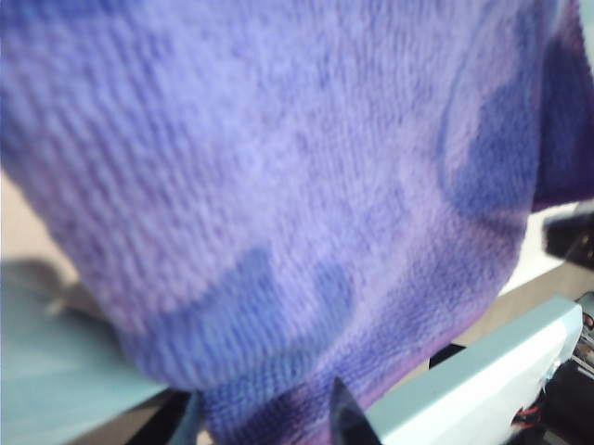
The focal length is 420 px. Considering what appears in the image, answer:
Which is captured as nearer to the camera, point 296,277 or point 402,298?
point 296,277

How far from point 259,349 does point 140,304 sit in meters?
0.03

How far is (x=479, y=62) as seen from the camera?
12.0 centimetres

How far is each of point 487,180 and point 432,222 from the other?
2.5 cm

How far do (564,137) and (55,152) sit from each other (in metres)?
0.15

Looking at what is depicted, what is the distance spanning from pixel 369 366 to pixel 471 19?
10.0cm

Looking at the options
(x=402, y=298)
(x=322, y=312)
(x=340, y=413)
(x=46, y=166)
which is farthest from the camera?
(x=402, y=298)

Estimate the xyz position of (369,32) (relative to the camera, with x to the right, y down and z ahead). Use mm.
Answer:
(14, -41, 90)

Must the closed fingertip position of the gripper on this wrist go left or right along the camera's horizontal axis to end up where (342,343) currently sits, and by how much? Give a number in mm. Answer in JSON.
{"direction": "right", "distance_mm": 20}

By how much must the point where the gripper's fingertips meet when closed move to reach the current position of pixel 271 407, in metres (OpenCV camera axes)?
(0.001, 0.008, 0.011)

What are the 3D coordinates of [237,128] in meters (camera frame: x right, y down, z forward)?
(-0.012, -0.017, 0.077)

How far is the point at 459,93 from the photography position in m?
0.12

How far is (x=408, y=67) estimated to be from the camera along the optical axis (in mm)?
102

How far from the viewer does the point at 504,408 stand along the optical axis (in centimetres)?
32.5

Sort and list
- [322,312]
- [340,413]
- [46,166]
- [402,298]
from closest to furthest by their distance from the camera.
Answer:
[46,166], [340,413], [322,312], [402,298]

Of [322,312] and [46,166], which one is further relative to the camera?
[322,312]

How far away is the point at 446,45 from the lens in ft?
0.36

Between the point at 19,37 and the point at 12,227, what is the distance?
2.8 cm

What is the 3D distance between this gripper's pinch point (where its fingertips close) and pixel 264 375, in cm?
0.6

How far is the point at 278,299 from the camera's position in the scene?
9.7cm

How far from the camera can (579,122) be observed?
13.8 cm

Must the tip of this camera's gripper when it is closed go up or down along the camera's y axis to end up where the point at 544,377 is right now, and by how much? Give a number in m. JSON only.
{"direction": "down", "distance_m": 0.097}

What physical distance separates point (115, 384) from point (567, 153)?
14.9 centimetres

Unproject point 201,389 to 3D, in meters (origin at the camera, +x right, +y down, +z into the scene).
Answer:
(-0.022, 0.036, 0.090)

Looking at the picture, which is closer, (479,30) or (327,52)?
(327,52)

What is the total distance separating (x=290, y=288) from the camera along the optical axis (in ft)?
0.33

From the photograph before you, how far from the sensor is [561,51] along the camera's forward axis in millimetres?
134
